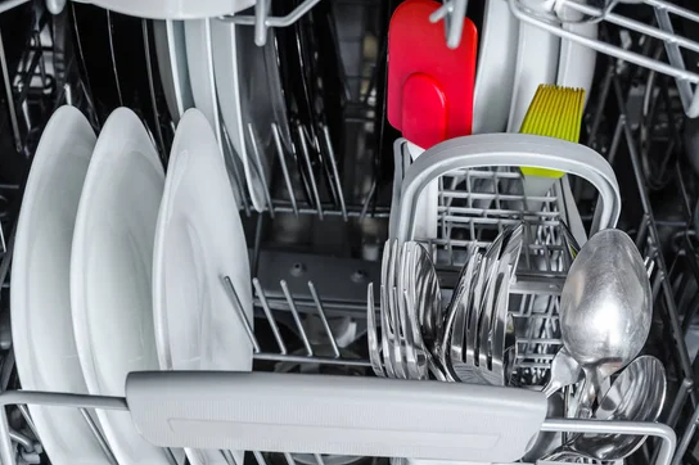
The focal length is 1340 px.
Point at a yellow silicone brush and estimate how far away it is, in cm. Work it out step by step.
Location: (551, 123)
Endpoints: (531, 204), (563, 86)
Span in pixels = sqrt((563 - 531)**2 + (204 - 86)**2) = 122 px
Actual span ~ 7.2 cm
Distance = focal length * actual span / span in pixels = 1340 * 7.2 / 122 = 79.1 cm
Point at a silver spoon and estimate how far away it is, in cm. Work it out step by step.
Location: (604, 310)
Endpoints: (587, 416), (616, 229)
Span in pixels = sqrt((616 - 587)**2 + (416 - 229)**2) = 189 px
Actual span ~ 10.0 cm
Distance = focal length * actual span / span in pixels = 1340 * 10.0 / 189 = 70.9 cm
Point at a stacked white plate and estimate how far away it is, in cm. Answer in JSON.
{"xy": [127, 284], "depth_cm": 76.8}
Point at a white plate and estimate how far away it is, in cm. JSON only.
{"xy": [52, 296], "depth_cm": 73.9}
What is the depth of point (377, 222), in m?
0.984
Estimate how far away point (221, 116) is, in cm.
89.6
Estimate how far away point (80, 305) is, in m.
0.699
